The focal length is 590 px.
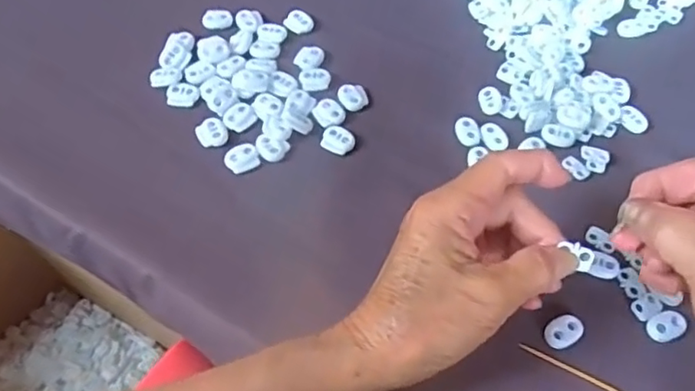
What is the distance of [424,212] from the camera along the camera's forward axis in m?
0.277

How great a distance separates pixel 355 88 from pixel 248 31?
0.323ft

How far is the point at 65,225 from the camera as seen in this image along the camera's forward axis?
36.8cm

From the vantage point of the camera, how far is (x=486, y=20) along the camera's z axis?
460mm

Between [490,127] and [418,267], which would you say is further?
[490,127]

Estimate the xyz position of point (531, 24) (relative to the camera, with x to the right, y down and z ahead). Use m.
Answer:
(0.140, -0.131, 0.449)

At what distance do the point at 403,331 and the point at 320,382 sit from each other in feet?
0.142

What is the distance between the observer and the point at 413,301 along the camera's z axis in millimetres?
261

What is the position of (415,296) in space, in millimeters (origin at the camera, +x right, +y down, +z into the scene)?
(30, 45, 262)

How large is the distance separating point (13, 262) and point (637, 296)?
0.736m

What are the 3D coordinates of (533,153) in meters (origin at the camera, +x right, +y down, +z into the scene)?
(0.092, -0.021, 0.290)

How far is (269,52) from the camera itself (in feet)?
1.438

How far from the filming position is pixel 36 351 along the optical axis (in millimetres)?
793

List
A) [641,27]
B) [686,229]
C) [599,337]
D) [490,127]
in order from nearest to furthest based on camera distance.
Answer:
[686,229]
[599,337]
[490,127]
[641,27]

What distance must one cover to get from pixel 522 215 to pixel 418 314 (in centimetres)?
8.2

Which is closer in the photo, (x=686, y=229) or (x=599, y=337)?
(x=686, y=229)

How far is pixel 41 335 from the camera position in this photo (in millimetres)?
812

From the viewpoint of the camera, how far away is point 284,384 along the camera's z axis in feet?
0.857

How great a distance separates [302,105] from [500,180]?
0.566ft

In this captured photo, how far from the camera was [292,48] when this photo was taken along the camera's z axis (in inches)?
17.44

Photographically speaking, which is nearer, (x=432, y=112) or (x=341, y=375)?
(x=341, y=375)

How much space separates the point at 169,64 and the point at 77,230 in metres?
0.136

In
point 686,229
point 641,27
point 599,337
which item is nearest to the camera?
point 686,229
